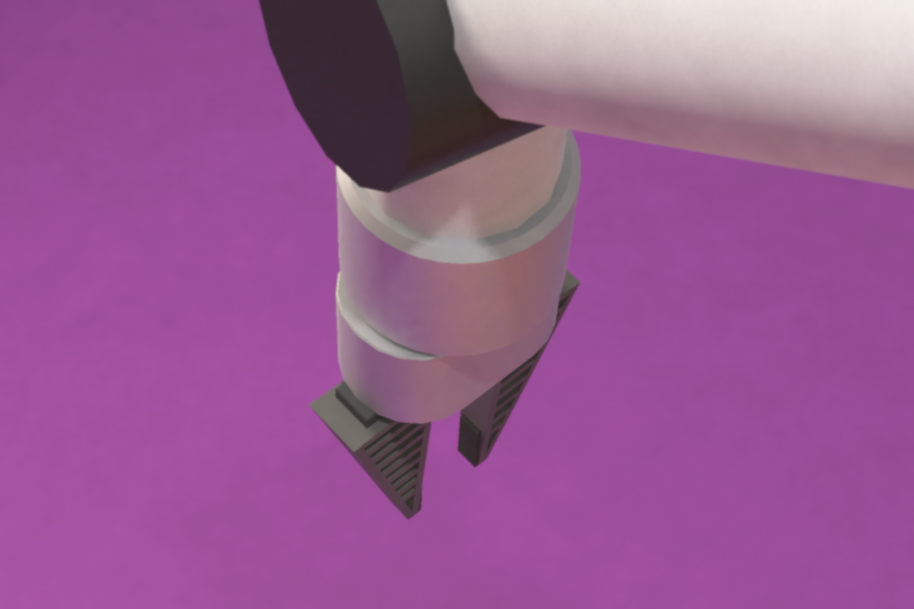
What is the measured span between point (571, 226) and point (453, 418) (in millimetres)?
1268

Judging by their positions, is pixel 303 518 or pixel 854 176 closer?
pixel 854 176

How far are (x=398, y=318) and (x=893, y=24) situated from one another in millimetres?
261

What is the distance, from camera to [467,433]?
703 mm

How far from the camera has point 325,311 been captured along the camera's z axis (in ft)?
6.40

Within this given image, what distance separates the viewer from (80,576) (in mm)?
1679

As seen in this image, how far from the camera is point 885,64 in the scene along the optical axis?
0.32 meters

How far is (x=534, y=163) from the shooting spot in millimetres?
506

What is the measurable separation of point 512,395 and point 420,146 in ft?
0.82

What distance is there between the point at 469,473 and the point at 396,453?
1121 millimetres

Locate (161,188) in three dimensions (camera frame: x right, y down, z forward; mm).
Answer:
(-347, -136, 2140)

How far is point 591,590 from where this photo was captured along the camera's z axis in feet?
5.35

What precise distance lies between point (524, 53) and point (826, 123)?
3.66 inches

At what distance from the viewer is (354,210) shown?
531mm

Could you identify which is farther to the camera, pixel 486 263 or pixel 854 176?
pixel 486 263

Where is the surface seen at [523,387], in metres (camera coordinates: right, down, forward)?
(0.025, 0.031, 0.687)

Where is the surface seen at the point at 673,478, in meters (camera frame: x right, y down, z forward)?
(0.206, 0.165, 1.733)

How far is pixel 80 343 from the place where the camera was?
193.3cm

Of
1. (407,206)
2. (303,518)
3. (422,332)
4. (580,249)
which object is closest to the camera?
(407,206)

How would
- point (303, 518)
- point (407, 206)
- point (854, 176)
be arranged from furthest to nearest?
point (303, 518), point (407, 206), point (854, 176)

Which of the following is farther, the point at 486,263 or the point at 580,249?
the point at 580,249

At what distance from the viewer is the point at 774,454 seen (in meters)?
1.75

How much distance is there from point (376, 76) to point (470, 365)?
0.527 ft
